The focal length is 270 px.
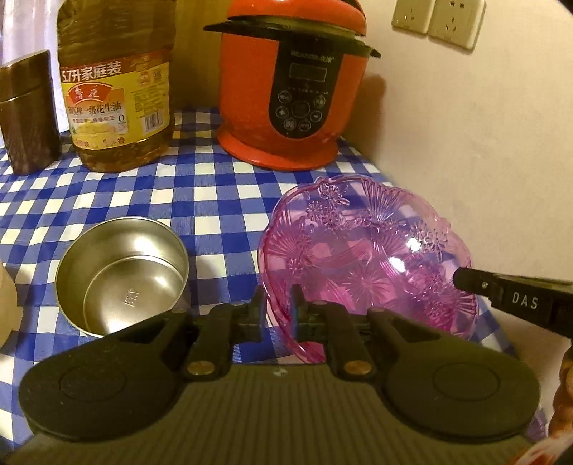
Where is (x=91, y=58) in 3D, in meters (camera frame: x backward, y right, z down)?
(-0.203, -0.217, -0.194)

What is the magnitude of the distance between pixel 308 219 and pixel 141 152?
0.25m

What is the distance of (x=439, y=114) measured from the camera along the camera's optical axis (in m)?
0.30

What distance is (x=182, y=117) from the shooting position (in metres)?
0.46

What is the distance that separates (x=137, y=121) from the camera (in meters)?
0.29

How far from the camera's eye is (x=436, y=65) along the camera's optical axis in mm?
281

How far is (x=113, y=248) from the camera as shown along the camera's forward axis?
211mm

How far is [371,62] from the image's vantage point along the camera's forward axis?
406 millimetres

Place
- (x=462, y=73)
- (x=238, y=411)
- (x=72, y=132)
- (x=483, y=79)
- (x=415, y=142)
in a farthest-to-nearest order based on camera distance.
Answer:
1. (x=415, y=142)
2. (x=72, y=132)
3. (x=462, y=73)
4. (x=483, y=79)
5. (x=238, y=411)

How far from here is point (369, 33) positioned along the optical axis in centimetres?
38.6

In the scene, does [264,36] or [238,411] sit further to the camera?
[264,36]

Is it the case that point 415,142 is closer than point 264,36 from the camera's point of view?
No

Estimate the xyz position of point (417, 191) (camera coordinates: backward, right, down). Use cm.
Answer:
(-36.8, 21.0, -5.2)

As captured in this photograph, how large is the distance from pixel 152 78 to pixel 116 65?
54mm

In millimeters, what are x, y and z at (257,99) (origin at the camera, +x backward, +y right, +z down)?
(-305, -28, -157)

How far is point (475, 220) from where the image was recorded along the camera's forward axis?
27.6 cm

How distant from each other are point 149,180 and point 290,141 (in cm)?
19.4

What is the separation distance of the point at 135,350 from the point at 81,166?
1.291 ft

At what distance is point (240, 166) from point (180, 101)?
23.1 centimetres

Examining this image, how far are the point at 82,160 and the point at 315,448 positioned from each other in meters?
0.43

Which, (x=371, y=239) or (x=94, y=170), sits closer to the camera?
(x=371, y=239)

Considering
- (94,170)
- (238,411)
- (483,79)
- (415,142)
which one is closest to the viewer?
(238,411)

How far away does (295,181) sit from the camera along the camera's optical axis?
366mm
